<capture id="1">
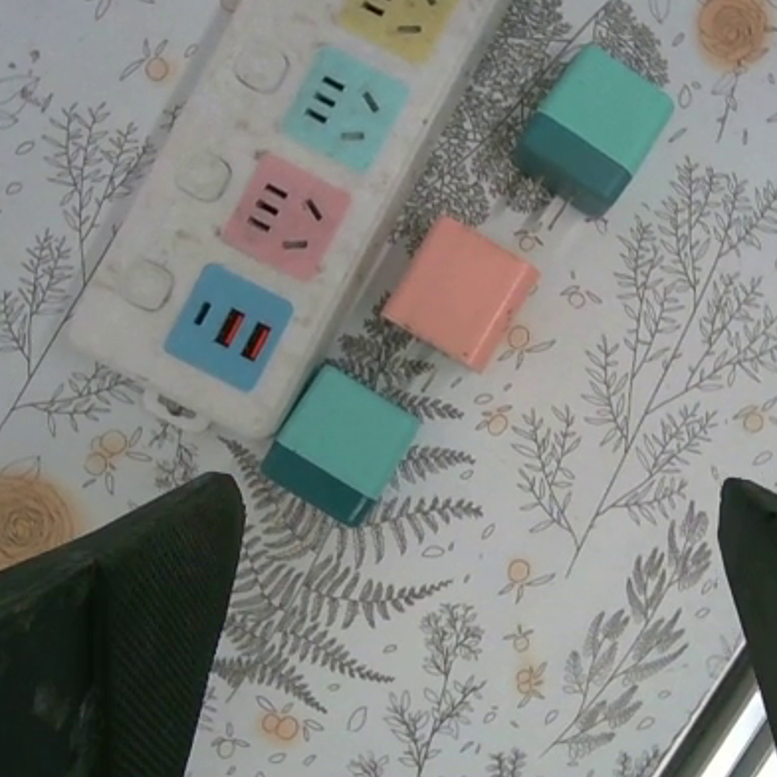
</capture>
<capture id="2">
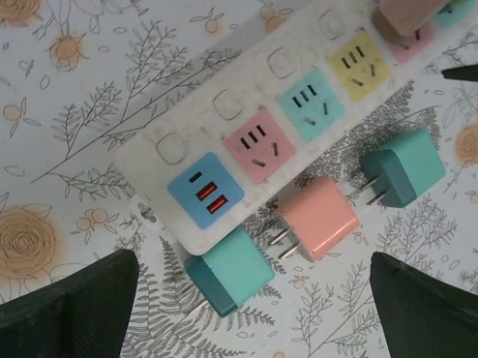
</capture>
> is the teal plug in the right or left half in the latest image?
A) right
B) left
A) right
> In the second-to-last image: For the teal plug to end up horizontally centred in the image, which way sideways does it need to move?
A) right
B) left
B) left
